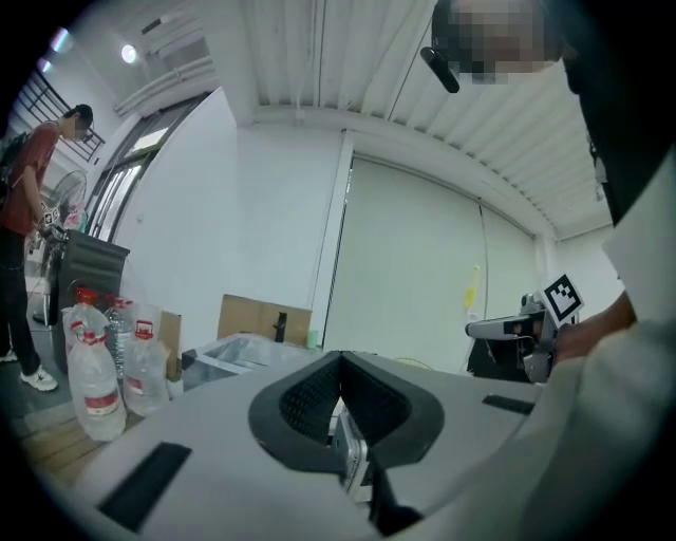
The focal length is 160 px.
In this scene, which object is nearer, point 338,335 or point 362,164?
point 338,335

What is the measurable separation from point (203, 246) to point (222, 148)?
1027mm

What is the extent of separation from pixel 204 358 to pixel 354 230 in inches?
49.98

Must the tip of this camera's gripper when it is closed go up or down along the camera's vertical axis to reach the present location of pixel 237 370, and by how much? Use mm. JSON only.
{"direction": "down", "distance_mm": 280}

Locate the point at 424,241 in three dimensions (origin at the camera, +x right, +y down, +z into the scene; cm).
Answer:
(81.6, -27.8, 139.7)

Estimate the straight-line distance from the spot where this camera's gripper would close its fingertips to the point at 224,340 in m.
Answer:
0.83

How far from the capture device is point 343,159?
1.20 meters

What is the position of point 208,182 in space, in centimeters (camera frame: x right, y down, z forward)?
(-112.3, -76.7, 104.8)

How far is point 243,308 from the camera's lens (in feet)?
3.05

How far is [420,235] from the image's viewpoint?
1.40 m

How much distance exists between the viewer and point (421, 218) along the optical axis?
1433mm

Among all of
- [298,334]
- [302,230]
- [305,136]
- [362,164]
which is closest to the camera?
[298,334]

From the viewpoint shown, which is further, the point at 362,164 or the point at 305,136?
the point at 362,164

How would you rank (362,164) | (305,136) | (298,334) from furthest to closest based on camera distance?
1. (362,164)
2. (305,136)
3. (298,334)

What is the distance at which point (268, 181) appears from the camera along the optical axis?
1.11 metres

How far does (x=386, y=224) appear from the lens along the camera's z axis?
53.96 inches

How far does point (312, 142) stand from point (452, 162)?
59.22 inches

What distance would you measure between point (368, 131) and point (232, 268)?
172.7 cm

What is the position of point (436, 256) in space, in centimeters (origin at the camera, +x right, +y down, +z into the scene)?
(95.0, -13.9, 139.3)

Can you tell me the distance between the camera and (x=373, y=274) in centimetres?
129.0

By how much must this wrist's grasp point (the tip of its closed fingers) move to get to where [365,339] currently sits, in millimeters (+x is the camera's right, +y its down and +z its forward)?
(214, 501, 1097)

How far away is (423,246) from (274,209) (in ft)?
4.33

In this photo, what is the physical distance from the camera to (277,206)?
108.4 centimetres

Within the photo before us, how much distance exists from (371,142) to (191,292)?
2.04 metres

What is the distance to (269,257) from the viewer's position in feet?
3.35

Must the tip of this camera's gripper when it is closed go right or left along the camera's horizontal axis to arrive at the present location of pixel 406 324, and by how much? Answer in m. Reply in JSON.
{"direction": "right", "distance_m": 0.571}

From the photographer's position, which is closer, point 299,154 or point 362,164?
point 299,154
